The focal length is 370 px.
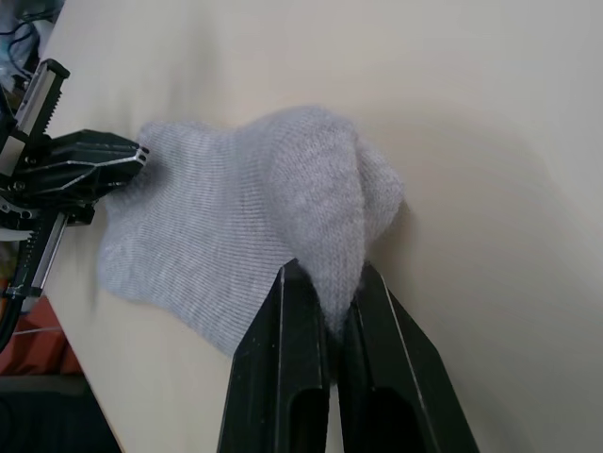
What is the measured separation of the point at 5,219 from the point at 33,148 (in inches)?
1.64

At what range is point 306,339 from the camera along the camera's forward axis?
63mm

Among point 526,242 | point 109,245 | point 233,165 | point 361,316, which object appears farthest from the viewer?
point 109,245

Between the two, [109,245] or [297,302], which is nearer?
[297,302]

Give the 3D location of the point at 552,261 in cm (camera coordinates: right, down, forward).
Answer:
(6.0, 1.0, 8.7)

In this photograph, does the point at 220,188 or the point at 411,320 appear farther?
the point at 220,188

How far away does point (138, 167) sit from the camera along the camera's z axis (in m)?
0.176

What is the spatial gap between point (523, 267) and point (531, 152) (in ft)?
0.099

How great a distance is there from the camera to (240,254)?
0.118 meters

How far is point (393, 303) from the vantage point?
0.227 feet

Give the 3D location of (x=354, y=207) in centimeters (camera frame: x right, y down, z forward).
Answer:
(1.1, -0.3, 7.7)

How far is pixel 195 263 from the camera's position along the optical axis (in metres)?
0.137

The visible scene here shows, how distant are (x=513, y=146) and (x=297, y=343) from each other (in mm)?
78

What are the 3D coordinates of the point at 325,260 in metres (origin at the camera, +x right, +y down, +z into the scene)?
(0.005, 0.007, 0.072)

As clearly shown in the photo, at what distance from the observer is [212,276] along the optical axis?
0.126 m

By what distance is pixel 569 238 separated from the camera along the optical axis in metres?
0.086

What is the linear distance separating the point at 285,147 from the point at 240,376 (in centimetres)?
4.8

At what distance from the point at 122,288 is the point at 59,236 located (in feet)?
0.195

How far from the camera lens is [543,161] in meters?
0.093

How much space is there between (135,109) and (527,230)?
0.982 ft

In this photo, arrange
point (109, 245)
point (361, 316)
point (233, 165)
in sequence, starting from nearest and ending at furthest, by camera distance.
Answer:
point (361, 316) < point (233, 165) < point (109, 245)

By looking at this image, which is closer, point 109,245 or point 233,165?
point 233,165

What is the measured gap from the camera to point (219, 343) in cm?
11.3
